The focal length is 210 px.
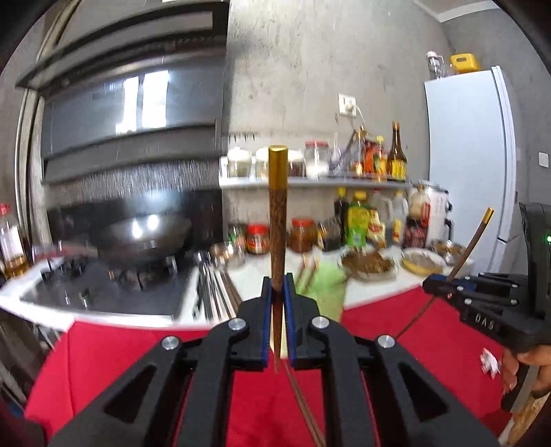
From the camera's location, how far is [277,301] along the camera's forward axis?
114mm

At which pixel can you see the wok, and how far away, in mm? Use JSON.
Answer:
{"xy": [144, 233], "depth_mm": 658}

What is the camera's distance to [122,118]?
1.777ft

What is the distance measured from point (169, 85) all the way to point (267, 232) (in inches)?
26.39

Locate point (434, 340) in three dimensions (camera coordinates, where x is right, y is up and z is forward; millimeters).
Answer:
(346, -237, 317)

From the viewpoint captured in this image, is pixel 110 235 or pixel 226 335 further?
pixel 110 235

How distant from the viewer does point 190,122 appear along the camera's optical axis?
0.61 metres

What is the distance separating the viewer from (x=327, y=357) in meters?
0.06

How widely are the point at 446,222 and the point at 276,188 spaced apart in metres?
1.07

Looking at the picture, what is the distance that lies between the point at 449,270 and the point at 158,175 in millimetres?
1178

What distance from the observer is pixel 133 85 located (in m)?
0.51

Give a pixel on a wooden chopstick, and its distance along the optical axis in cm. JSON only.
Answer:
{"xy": [277, 219], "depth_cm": 8.4}

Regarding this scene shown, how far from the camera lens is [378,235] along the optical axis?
85.2cm

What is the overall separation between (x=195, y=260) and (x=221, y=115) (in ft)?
1.69

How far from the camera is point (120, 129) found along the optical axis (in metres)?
0.55

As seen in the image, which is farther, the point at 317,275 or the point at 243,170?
the point at 243,170

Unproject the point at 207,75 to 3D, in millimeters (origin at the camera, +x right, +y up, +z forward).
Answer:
(-238, 550, 567)

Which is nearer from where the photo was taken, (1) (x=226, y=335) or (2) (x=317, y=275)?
(1) (x=226, y=335)

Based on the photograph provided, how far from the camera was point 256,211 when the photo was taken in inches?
32.25
